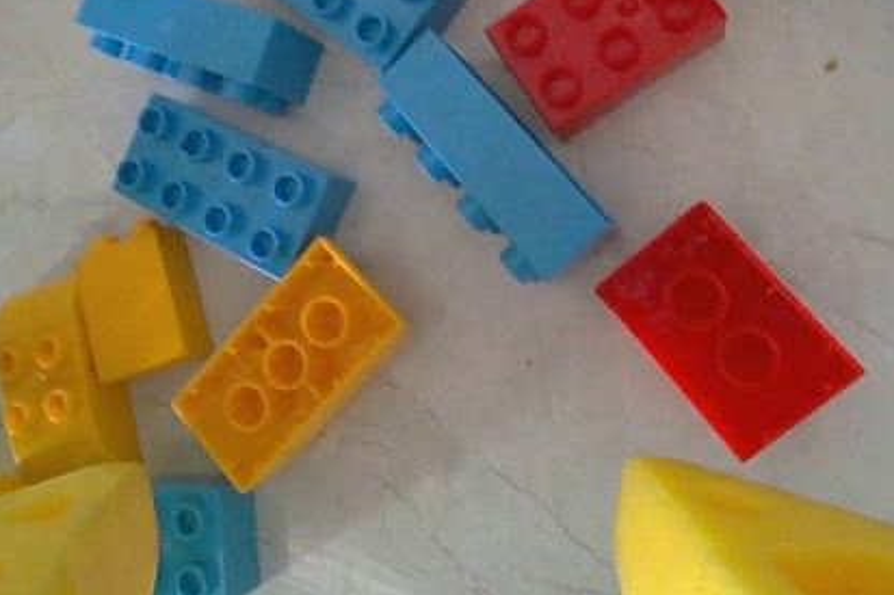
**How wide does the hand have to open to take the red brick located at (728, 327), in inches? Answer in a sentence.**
Width-wise, the red brick located at (728, 327) comes in at 1.2 inches.

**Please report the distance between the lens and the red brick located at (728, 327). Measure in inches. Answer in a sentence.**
The z-distance from the camera to the red brick located at (728, 327) is 7.2 inches.

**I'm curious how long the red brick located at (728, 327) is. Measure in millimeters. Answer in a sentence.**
Along its longest axis, the red brick located at (728, 327) measures 47 millimeters.

